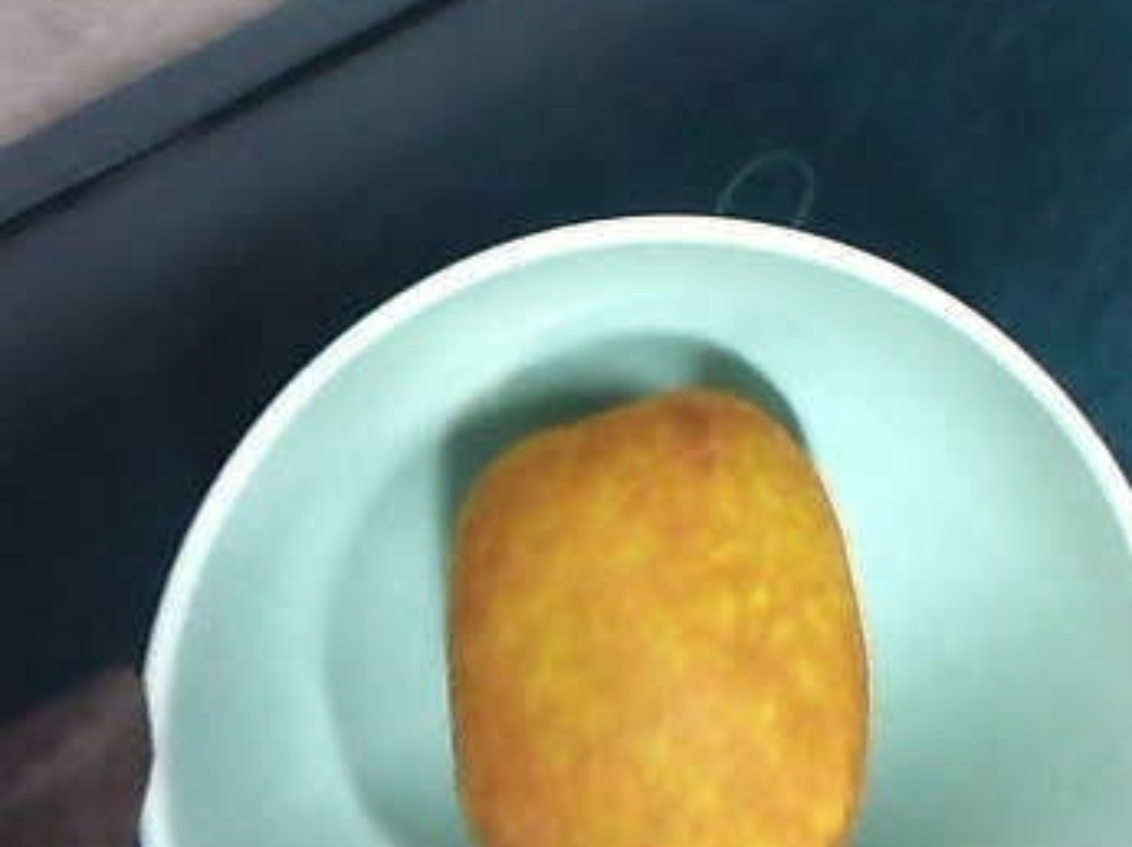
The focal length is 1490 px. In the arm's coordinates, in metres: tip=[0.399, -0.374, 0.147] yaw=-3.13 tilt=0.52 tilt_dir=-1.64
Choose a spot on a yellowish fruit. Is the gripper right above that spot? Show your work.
Yellowish fruit: pixel (654, 658)
Spot straight below the gripper: (694, 664)
Error right in the image ~ -0.005 m
Error up in the image ~ 0.001 m
Image right, in the arm's axes = (cos(yaw), sin(yaw)) = (cos(-3.13), sin(-3.13)) = (-1.000, -0.012)
Image up, in the arm's axes = (-sin(yaw), cos(yaw)) = (0.012, -1.000)
Move = error right * image right + error up * image up = -0.005 * (-1.000, -0.012) + 0.001 * (0.012, -1.000) = (0.005, -0.001) m
Target = tip + move = (0.399, -0.374) + (0.005, -0.001) = (0.404, -0.375) m
Length of the move = sqrt(0.005**2 + (-0.001)**2) = 0.005 m
Lined up (within 0.02 m)? 0.005 < 0.02, so yes
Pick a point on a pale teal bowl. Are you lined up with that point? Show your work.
Pale teal bowl: pixel (1051, 638)
Spot straight below the gripper: (694, 664)
Error right in the image ~ 0.046 m
Error up in the image ~ 0.002 m
Image right, in the arm's axes = (cos(yaw), sin(yaw)) = (cos(-3.13), sin(-3.13)) = (-1.000, -0.012)
Image up, in the arm's axes = (-sin(yaw), cos(yaw)) = (0.012, -1.000)
Move = error right * image right + error up * image up = 0.046 * (-1.000, -0.012) + 0.002 * (0.012, -1.000) = (-0.046, -0.003) m
Target = tip + move = (0.399, -0.374) + (-0.046, -0.003) = (0.353, -0.377) m
Length of the move = sqrt((-0.046)**2 + (-0.003)**2) = 0.046 m
Lined up (within 0.02 m)? 0.046 >= 0.02, so no
